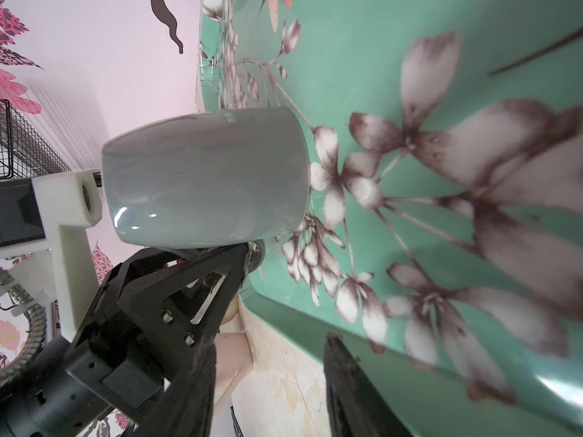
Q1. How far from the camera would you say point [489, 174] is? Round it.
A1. 3 inches

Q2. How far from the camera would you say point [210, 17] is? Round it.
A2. 10 inches

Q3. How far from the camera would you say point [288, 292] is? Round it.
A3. 8 inches

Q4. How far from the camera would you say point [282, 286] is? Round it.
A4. 8 inches

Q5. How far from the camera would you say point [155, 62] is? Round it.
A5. 18 inches

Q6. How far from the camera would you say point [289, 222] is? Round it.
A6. 6 inches

